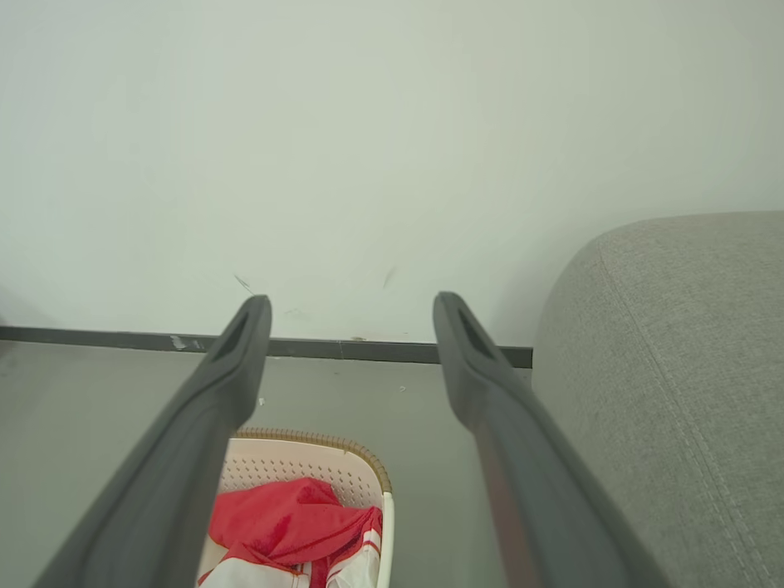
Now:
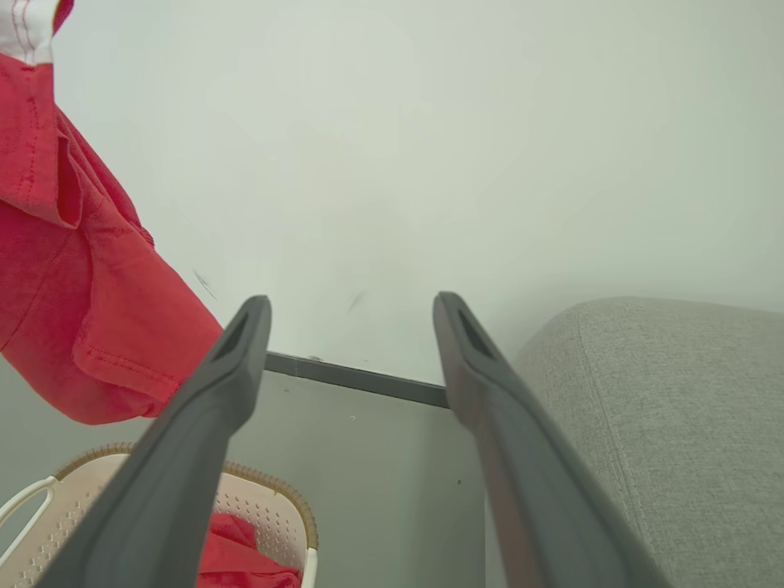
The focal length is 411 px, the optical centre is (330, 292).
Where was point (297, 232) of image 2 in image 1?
[323, 220]
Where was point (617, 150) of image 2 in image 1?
[610, 87]
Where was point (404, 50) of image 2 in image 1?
[395, 33]
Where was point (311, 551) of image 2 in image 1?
[386, 495]
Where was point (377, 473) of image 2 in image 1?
[434, 434]
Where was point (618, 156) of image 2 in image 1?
[612, 92]
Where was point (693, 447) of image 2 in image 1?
[717, 329]
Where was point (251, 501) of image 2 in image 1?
[323, 466]
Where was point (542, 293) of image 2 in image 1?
[564, 236]
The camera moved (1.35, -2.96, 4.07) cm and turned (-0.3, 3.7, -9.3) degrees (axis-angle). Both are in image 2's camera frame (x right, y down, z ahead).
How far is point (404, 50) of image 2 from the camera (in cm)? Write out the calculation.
Match in image 1: (395, 33)
Lens distortion: small
Without the rotation = (395, 33) rotated by (0.3, -3.7, 9.3) degrees = (409, 45)
Shift in x = 409 - 404 = 5 px, too small to triangulate
Estimated depth ~ 40.0 cm
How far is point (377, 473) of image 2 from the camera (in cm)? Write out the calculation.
Match in image 1: (434, 434)
Lens distortion: small
Without the rotation = (434, 434) rotated by (0.3, -3.7, 9.3) degrees = (382, 442)
Shift in y = 442 - 473 = -31 px
Pixels from centre = 442 - 292 = 150 px
Depth = (focal length * move down - pixels from centre * move ahead) / shift = (411 * (-2.96) - 150 * 4.07) / (-31) = (-1216.56 - 610.5) / (-31) = -1827.06 / (-31) = 58.9 cm
